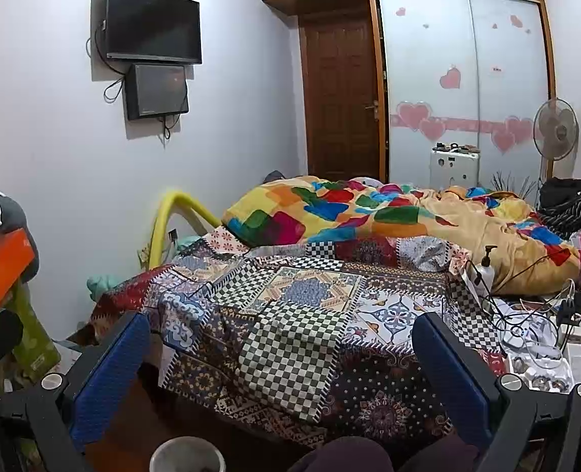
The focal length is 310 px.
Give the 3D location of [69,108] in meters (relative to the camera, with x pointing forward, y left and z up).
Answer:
(1.015, 0.952, 0.549)

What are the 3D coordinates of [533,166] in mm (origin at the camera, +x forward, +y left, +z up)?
(1949, -2021, 558)

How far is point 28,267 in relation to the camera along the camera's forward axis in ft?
2.712

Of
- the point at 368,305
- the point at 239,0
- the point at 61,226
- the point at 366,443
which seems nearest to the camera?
the point at 366,443

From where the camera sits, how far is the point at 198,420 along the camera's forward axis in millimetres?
878

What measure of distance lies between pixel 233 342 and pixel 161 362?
0.578ft

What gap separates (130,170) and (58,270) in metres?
0.618

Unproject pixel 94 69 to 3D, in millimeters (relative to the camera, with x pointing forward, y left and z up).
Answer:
(1080, 900, 766)

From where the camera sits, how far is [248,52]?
7.299 feet

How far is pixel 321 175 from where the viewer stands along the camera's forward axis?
342.3cm

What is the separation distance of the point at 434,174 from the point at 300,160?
67.85 inches

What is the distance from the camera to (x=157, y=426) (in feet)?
2.752

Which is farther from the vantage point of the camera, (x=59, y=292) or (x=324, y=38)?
(x=324, y=38)

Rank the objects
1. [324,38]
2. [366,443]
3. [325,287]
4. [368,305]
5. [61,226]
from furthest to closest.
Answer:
[324,38], [61,226], [325,287], [368,305], [366,443]

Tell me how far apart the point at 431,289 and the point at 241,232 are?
752mm

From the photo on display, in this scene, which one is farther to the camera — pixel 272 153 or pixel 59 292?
pixel 272 153

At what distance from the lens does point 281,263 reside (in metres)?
0.929

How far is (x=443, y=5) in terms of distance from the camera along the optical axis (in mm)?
1763

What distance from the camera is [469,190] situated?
1465mm

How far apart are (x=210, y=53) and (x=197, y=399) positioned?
6.685ft

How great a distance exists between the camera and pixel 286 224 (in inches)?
45.66

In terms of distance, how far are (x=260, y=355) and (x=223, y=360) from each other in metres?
0.095

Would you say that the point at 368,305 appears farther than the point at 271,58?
No
